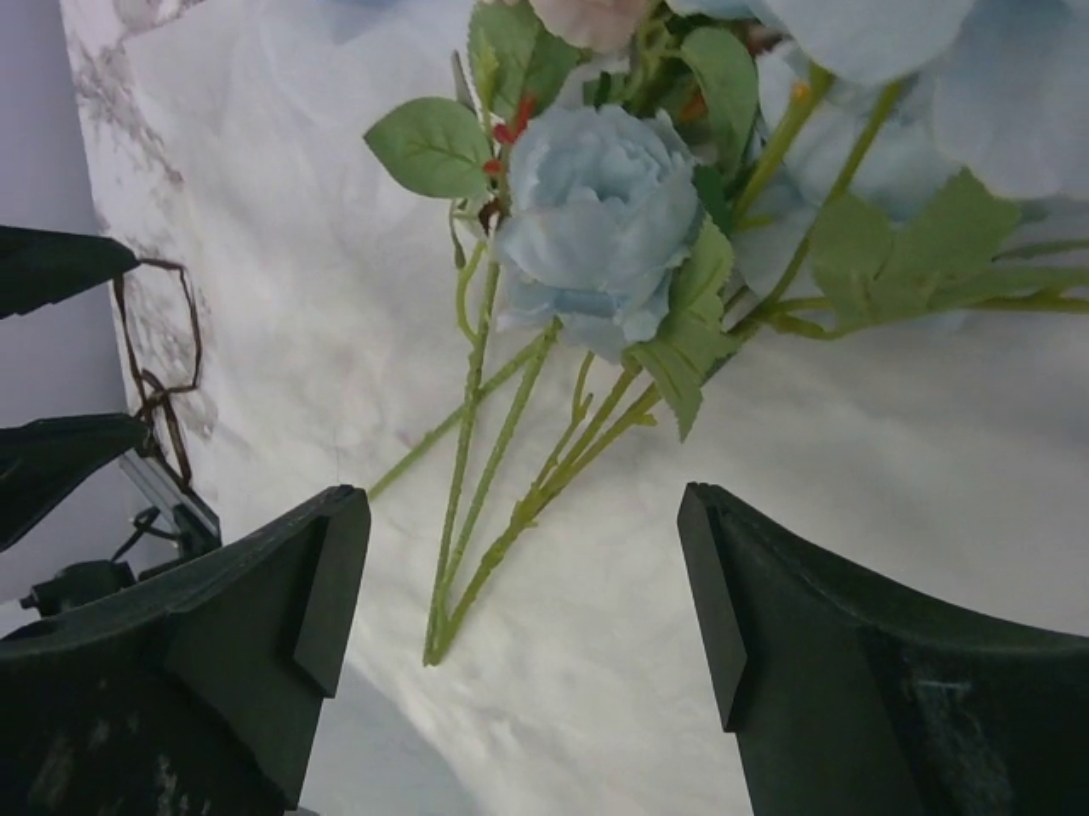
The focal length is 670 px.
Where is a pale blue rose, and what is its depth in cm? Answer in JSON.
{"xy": [591, 242], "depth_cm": 13.7}
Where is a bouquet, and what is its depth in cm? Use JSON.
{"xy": [678, 179], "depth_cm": 13.5}
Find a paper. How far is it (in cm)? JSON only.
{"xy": [924, 454], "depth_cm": 18.4}
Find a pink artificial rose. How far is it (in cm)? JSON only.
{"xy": [603, 26], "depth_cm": 18.1}
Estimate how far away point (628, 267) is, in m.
0.14
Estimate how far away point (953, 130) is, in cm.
6.9
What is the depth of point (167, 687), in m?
0.07
